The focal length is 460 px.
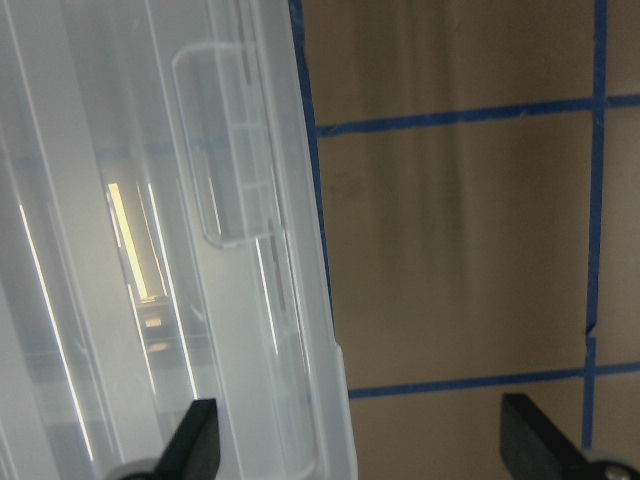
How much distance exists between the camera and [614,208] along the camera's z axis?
0.396 m

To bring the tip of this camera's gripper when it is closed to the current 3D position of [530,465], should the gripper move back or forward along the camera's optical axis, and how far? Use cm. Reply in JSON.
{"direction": "back", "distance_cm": 3.5}

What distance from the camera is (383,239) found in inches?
15.81

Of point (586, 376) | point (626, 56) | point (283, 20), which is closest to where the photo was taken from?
point (283, 20)

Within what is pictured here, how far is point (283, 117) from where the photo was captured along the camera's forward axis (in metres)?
0.212

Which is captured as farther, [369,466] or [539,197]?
[369,466]

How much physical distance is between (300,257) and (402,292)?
0.698 feet

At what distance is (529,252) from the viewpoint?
40.4 centimetres

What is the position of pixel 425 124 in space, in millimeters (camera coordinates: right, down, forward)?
(82, -92, 380)

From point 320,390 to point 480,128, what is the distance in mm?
258

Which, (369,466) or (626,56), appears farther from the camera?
(369,466)

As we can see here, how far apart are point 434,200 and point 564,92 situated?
0.442 feet

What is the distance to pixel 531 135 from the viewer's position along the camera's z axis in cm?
38.2

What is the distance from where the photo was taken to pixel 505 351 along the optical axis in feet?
1.395

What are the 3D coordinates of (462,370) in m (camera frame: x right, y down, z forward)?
(0.127, 0.124, 0.430)

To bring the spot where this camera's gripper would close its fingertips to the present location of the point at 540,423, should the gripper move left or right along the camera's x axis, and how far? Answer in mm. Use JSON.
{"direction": "right", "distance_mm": 47}

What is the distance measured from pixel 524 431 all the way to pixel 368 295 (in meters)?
0.286

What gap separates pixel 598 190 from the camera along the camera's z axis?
39.2 cm

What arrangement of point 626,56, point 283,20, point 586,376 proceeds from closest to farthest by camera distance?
point 283,20 < point 626,56 < point 586,376

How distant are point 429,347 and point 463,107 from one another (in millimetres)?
213

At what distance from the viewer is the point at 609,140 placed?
38.3 centimetres

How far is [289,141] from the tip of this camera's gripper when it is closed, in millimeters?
119

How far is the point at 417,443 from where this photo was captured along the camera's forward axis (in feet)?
1.462

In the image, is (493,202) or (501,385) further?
(501,385)

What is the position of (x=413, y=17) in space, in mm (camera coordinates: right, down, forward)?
(68, -172, 362)

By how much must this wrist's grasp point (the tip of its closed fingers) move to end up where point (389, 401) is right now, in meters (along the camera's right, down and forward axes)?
(0.049, 0.095, 0.276)

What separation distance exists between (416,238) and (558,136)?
143 millimetres
